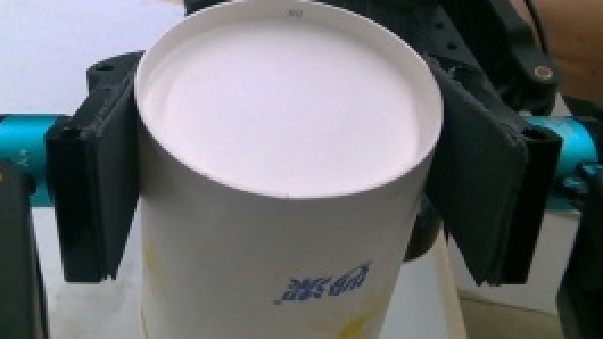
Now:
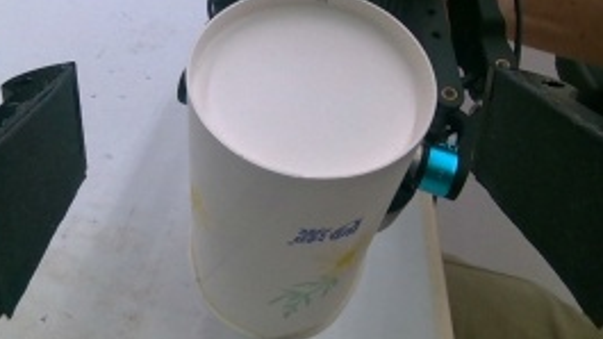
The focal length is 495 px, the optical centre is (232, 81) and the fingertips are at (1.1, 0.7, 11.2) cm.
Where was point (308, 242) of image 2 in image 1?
[301, 300]
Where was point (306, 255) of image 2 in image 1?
[299, 321]
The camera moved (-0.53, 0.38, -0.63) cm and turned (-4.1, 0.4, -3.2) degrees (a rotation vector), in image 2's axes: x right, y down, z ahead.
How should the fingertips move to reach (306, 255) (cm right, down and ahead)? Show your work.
In image 1: (299, 321)
Lens distortion: small
Without the rotation = (299, 321) rotated by (4.1, -0.4, 3.2) degrees = (281, 282)
Shift in y = 282 - 255 = 27 px
Pixels from centre = 282 - 81 = 201 px
Depth = (focal length * move down - pixels from centre * move ahead) / shift = (495 * 0.38 - 201 * (-0.63)) / 27 = (188.1 - (-126.63)) / 27 = 314.73 / 27 = 11.7 cm
Right of the camera = (x - centre x) * depth / focal length = (306 - 232) * 11.7 / 495 = 1.7 cm
Down from the camera = (y - centre y) * depth / focal length = (255 - 81) * 11.7 / 495 = 4.1 cm
From the fingertips = (right, down, depth) - fingertips = (1.7, 4.1, 11.7) - (1.1, 0.7, 11.2) = (0.6, 3.4, 0.5) cm
Between the fingers? no
